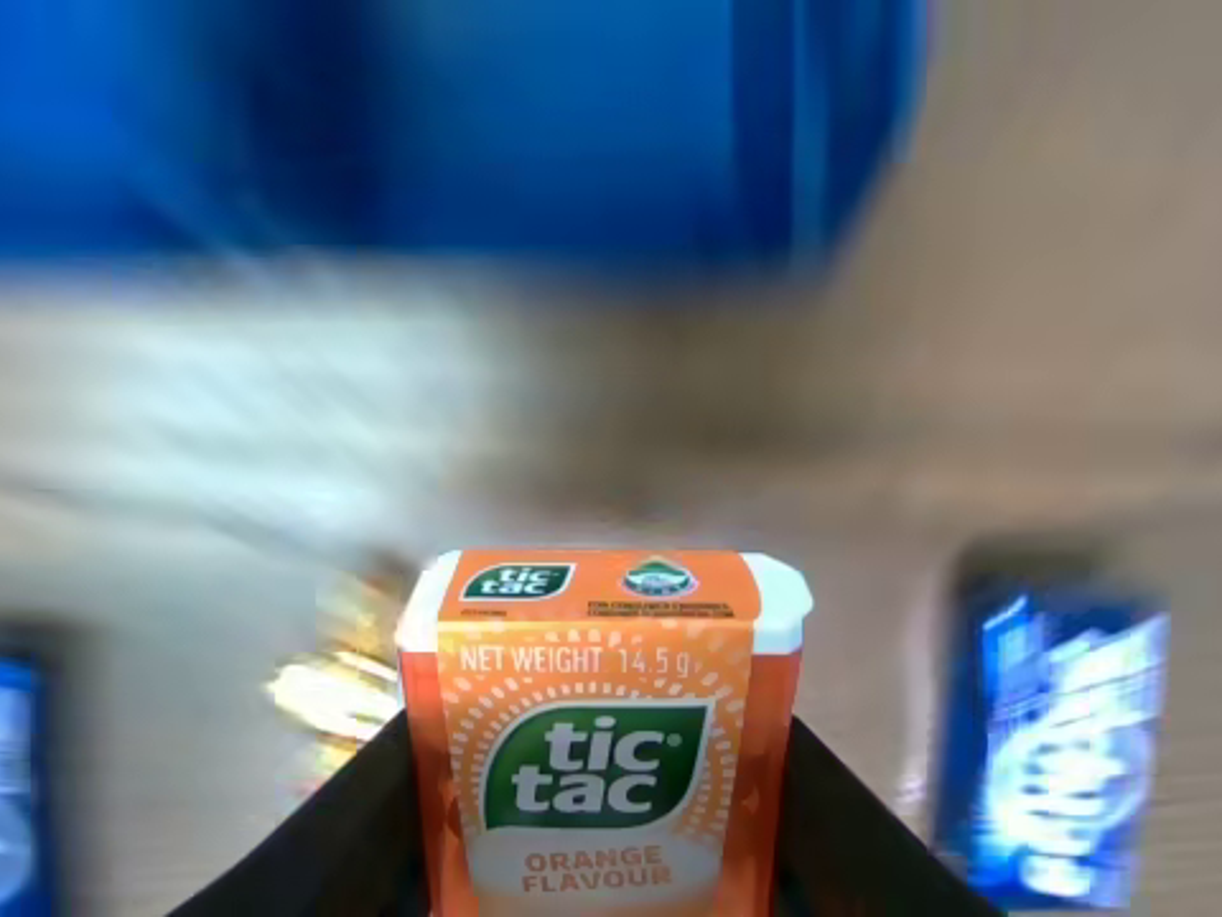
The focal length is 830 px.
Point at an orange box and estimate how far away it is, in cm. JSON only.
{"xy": [596, 661], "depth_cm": 7.2}
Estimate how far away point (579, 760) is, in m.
0.074
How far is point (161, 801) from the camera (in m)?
0.193
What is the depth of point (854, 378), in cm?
19.4
